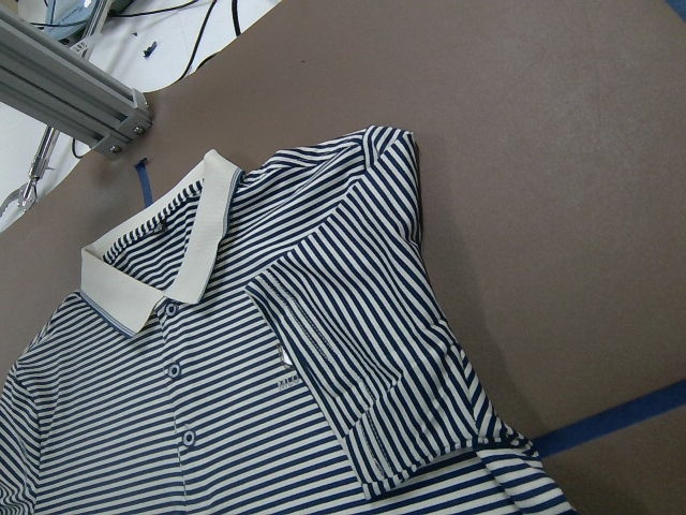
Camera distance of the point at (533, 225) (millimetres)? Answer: 279mm
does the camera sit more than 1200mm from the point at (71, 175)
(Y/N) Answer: N
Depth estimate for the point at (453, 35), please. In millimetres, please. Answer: 341mm
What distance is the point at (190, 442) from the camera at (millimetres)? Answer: 352mm
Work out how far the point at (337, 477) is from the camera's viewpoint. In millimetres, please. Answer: 294mm
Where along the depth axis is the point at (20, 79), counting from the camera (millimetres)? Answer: 391mm
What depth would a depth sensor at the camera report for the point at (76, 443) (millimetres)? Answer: 409mm
